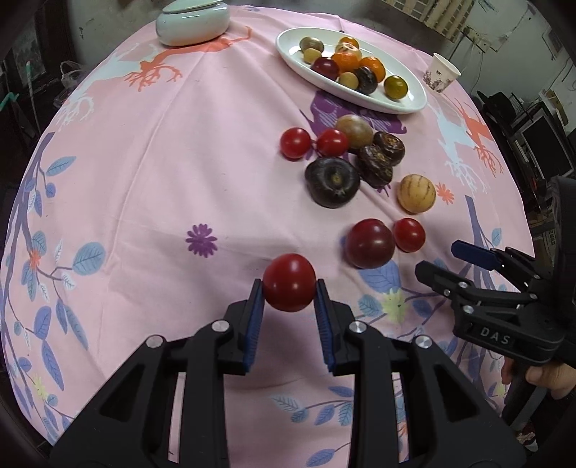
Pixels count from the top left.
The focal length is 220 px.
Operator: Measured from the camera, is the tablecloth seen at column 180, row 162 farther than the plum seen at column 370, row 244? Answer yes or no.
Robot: yes
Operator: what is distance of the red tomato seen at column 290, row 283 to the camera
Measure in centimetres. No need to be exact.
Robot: 11
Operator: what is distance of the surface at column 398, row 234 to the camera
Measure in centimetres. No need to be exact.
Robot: 18
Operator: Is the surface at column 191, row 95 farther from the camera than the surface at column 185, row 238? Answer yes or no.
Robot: yes
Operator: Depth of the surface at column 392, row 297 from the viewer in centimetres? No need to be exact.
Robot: 18
